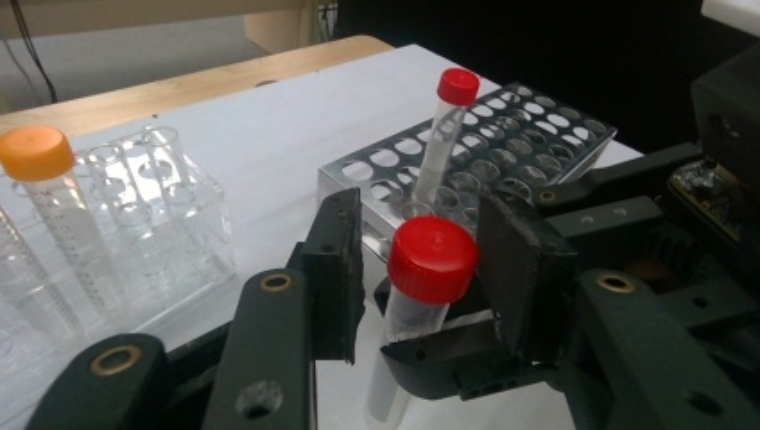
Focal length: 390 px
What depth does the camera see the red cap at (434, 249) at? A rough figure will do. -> About 9 cm.
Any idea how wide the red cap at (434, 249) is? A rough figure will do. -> About 2 cm.
